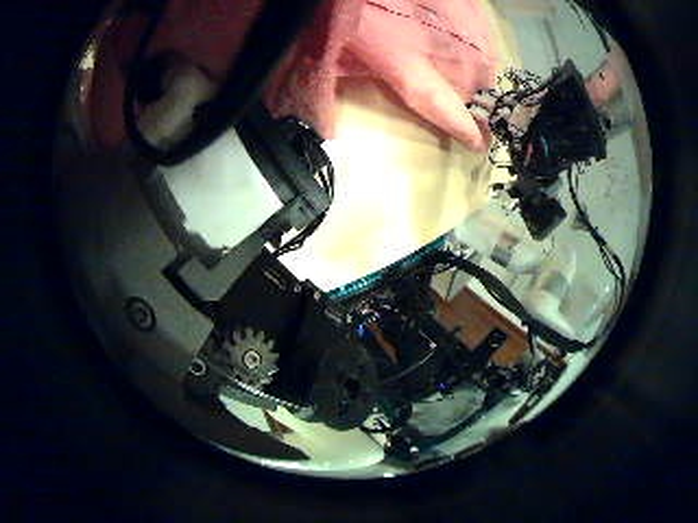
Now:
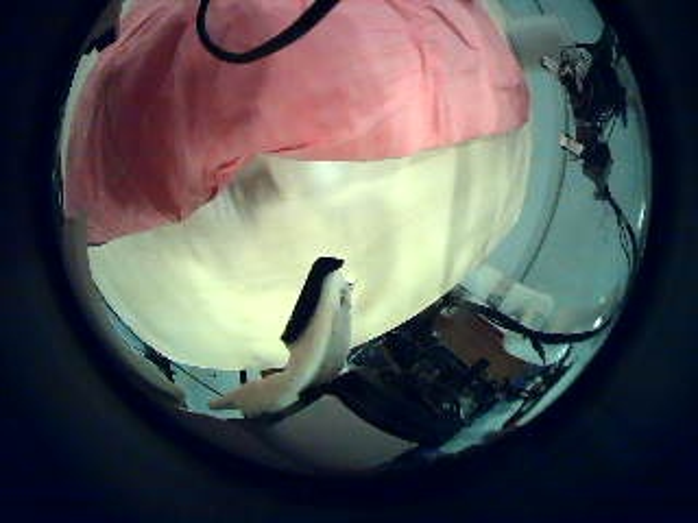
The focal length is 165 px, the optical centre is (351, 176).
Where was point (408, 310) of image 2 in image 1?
[387, 244]
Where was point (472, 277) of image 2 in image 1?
[467, 225]
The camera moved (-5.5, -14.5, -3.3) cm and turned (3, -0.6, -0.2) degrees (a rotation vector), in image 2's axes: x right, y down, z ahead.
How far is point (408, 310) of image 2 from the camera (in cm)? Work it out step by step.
Match in image 1: (387, 244)
Lens distortion: too large to triangulate
Depth ~ 24.3 cm
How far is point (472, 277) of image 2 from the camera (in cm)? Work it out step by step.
Match in image 1: (467, 225)
Lens distortion: too large to triangulate
Depth ~ 33.7 cm
